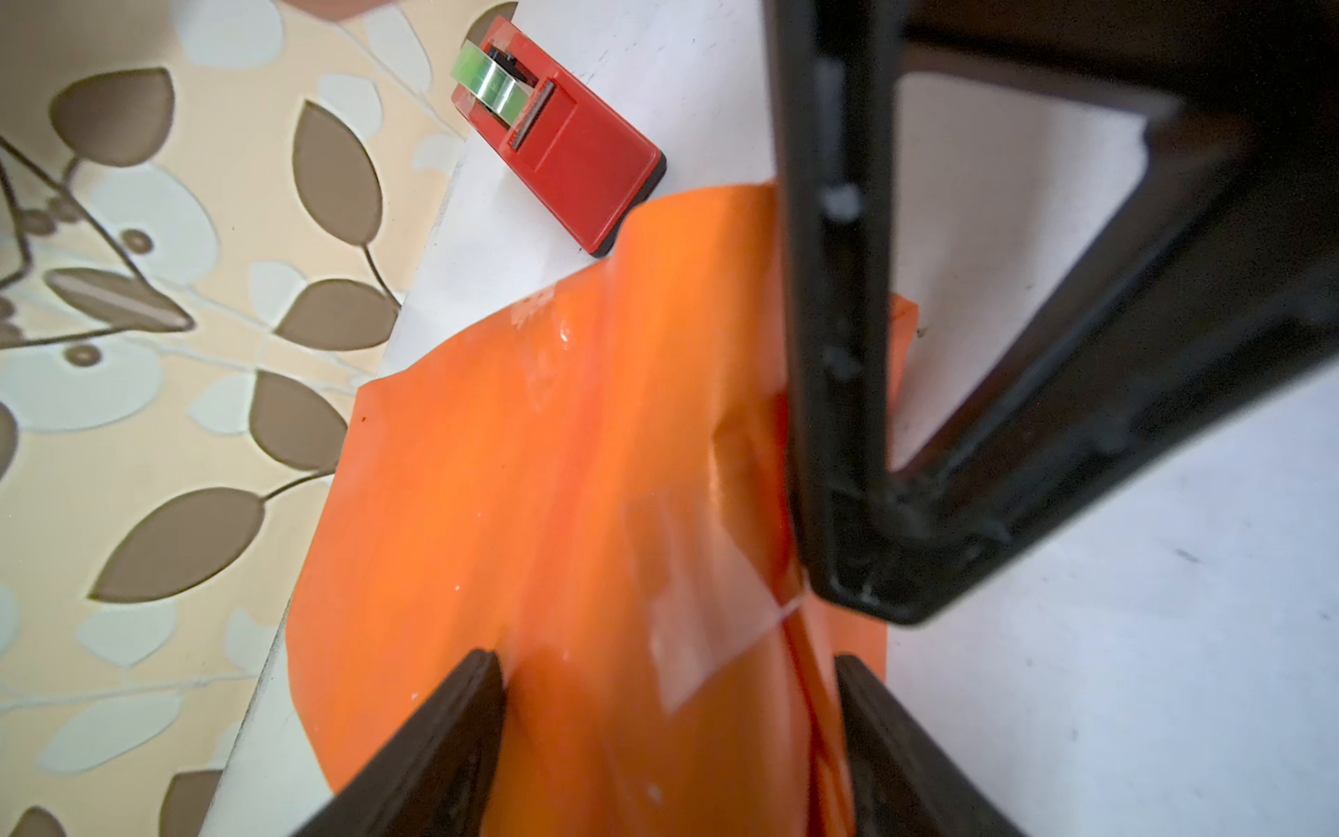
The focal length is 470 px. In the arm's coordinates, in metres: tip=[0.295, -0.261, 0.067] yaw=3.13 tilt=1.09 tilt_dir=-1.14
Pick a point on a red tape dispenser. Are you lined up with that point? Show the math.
Red tape dispenser: at (588, 164)
Going straight down, the gripper lands at: (664, 688)
Error right in the picture ~ -0.055 m
Error up in the picture ~ 0.207 m
Picture right, in the arm's axes = (cos(yaw), sin(yaw)) = (cos(3.13), sin(3.13)) = (-1.000, 0.012)
Picture up, in the arm's axes = (-sin(yaw), cos(yaw)) = (-0.012, -1.000)
Move = error right * picture right + error up * picture up = -0.055 * (-1.000, 0.012) + 0.207 * (-0.012, -1.000) = (0.053, -0.208) m
New position = tip + move = (0.295, -0.261) + (0.053, -0.208) = (0.348, -0.469) m
Distance to move = sqrt(0.053**2 + (-0.208)**2) = 0.215 m
Lined up (within 0.02 m)? 0.215 >= 0.02, so no
